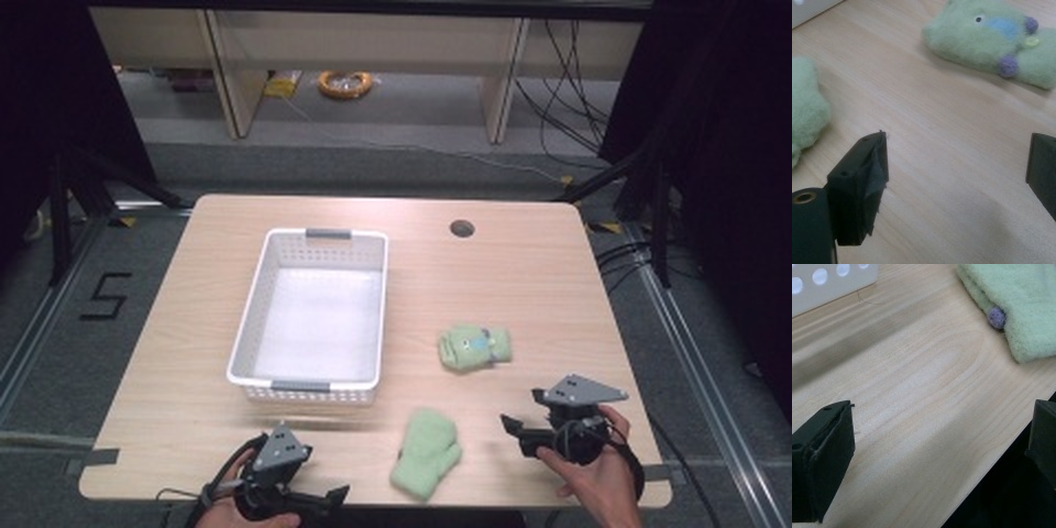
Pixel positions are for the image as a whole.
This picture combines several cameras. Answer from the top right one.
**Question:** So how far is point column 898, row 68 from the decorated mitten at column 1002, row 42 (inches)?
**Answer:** About 3.2 inches.

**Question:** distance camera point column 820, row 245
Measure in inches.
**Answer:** Roughly 2.0 inches.

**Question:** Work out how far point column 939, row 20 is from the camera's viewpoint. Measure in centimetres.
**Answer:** Maybe 19.7 centimetres.

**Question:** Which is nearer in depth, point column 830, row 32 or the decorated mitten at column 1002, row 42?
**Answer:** Closer: the decorated mitten at column 1002, row 42

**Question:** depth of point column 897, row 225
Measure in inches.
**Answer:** Somewhere near 5.1 inches.

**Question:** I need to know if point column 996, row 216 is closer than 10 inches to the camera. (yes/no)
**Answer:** yes

